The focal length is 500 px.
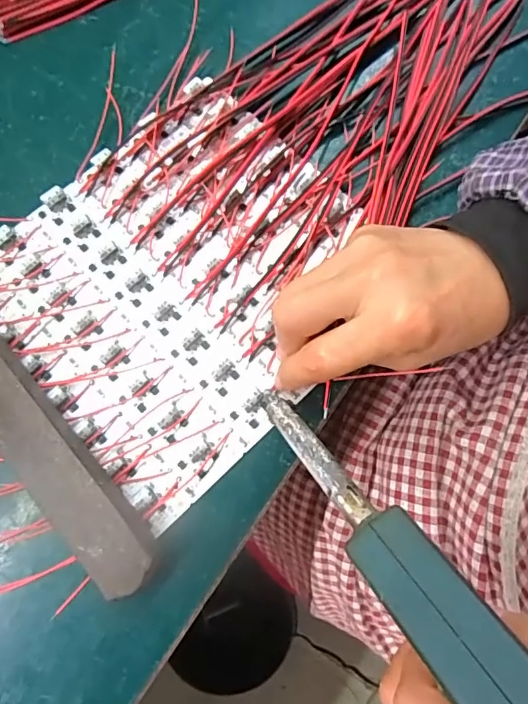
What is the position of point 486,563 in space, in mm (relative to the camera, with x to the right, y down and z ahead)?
(134, 128, 303)

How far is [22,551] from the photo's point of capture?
10.09 inches

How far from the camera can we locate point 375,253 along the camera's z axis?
22.9cm

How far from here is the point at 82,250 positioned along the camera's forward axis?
31.0cm

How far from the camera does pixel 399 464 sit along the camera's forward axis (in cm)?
33.5

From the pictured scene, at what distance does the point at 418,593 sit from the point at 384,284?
0.12 m

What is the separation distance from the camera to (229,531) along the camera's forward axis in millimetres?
268

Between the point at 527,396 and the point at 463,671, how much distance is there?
8.12 inches

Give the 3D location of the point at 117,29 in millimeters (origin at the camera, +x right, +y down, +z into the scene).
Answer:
(-107, -234, 366)

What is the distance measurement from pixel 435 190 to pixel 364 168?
4.7 centimetres

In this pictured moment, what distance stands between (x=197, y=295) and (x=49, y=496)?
5.50 inches

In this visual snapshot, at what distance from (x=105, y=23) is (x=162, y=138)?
0.365 ft

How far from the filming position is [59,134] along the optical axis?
0.34 m

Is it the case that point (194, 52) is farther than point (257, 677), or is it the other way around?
point (257, 677)

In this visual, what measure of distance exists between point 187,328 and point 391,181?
152 mm

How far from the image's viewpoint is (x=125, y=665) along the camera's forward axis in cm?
24.4

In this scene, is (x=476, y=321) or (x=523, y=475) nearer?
(x=476, y=321)

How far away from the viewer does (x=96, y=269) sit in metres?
0.30

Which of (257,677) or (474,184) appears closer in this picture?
(474,184)

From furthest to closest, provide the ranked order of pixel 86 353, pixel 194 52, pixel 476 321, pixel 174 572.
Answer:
pixel 194 52, pixel 86 353, pixel 174 572, pixel 476 321

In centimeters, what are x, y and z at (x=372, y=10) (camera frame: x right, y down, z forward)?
(7.6, -24.1, 36.6)

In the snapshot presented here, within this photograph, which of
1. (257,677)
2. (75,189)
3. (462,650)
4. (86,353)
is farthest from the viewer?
(257,677)

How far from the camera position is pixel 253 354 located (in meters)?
0.29
